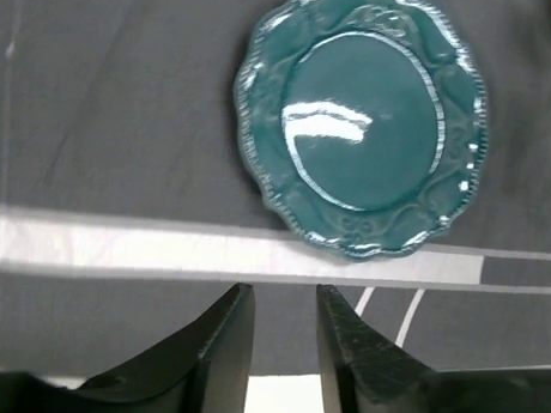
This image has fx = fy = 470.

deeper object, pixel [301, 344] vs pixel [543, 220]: pixel [543, 220]
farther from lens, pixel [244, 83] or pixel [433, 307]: pixel [433, 307]
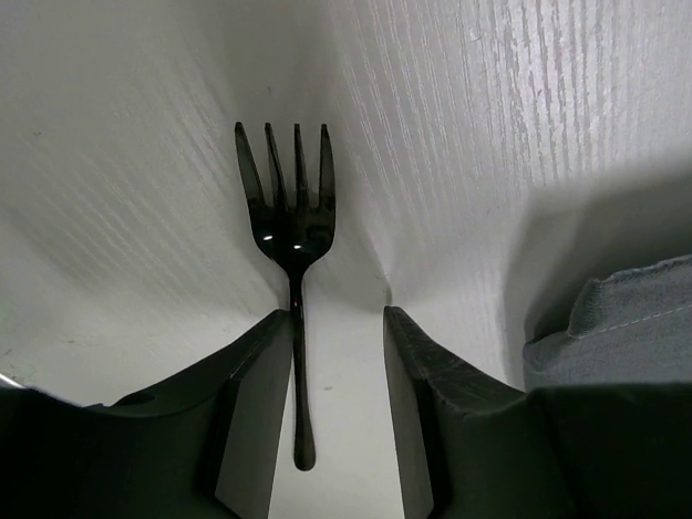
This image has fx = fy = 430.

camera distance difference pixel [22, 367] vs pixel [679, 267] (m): 0.070
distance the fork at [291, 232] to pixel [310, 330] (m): 0.051
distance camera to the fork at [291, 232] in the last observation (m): 0.123
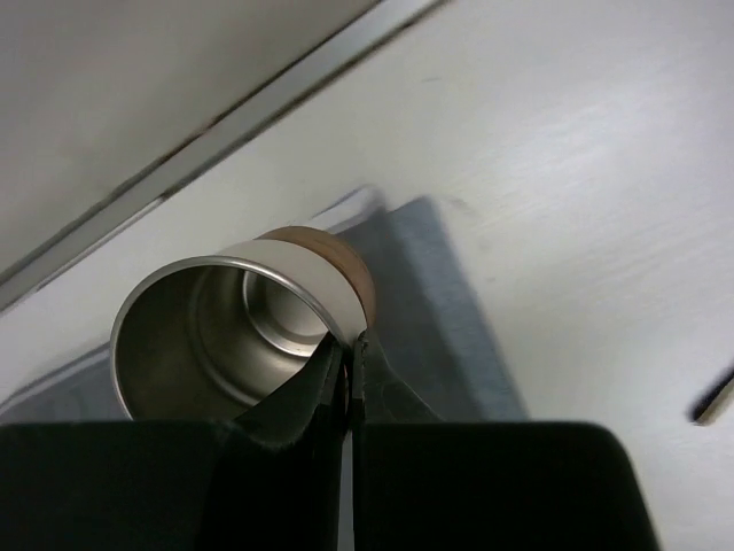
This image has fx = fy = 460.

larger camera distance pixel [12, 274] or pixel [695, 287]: pixel [12, 274]
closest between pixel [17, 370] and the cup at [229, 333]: cup at [229, 333]
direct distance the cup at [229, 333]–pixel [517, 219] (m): 0.195
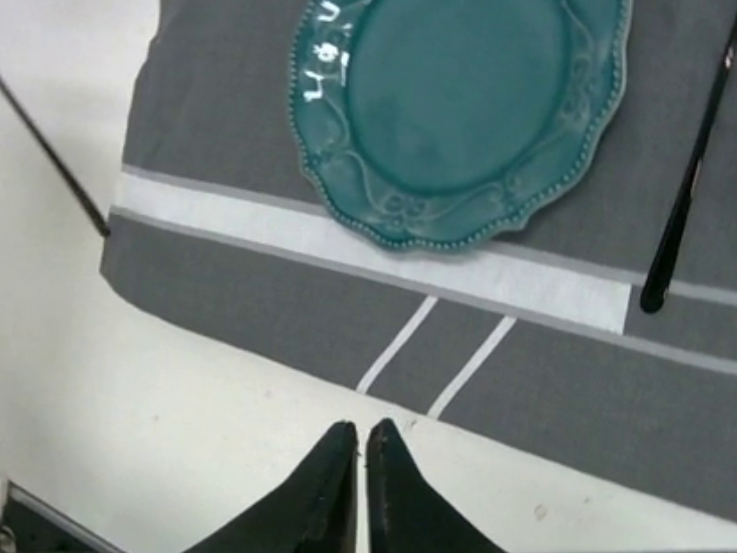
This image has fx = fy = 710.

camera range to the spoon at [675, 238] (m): 0.336
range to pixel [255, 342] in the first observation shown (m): 0.331
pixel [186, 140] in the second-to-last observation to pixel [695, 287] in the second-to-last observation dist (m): 0.379
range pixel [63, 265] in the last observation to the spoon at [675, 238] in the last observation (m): 0.482
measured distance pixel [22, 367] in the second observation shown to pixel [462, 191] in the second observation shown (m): 0.185
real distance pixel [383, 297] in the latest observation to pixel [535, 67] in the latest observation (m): 0.153
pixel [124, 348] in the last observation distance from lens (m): 0.557
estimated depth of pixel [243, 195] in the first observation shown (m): 0.328
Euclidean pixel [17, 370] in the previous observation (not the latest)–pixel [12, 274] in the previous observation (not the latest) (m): 0.101
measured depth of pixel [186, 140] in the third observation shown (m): 0.373
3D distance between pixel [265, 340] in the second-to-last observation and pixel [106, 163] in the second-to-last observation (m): 0.260
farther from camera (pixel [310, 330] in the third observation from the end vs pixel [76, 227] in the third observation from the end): pixel [310, 330] in the third observation from the end
